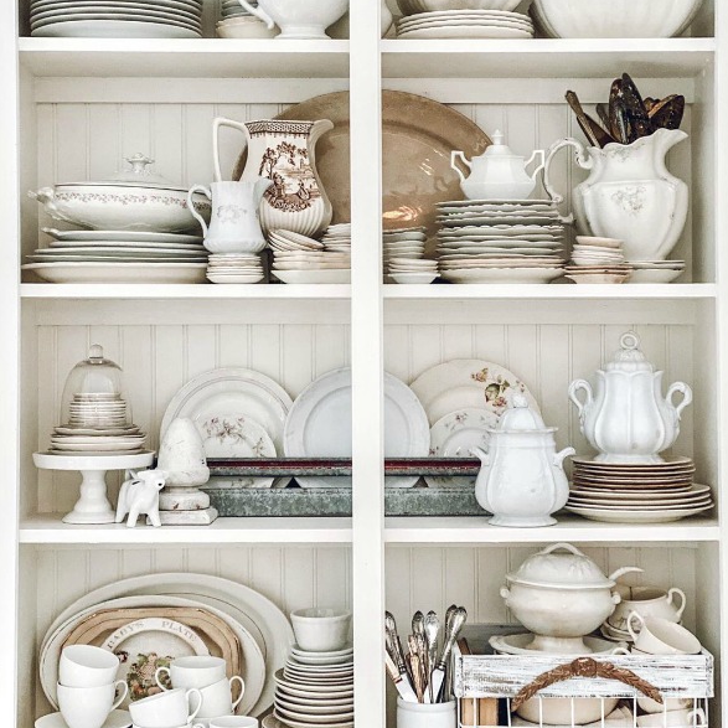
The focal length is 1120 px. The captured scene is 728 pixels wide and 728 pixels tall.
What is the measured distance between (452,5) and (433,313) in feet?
1.83

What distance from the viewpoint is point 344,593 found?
213 centimetres

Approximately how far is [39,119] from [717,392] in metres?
1.34

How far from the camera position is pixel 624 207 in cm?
197

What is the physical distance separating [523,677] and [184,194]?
101 centimetres

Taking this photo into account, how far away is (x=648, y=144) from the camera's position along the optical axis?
1967 mm

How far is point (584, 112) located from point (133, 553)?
1.20m

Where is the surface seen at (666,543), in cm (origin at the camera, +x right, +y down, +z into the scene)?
(57, 34, 209)

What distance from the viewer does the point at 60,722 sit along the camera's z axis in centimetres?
193

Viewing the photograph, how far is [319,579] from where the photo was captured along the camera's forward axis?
213 cm

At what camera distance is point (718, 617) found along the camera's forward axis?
6.31 feet

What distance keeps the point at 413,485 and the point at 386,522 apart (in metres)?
0.10

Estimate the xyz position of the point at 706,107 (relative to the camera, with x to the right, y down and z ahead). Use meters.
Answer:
(0.61, -0.46, 2.00)

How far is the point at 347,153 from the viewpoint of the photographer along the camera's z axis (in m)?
2.10

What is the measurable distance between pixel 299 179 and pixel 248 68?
23 cm

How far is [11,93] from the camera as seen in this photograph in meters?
1.88

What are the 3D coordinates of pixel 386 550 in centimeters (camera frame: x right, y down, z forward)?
(4, 36, 214)

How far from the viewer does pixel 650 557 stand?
84.1 inches
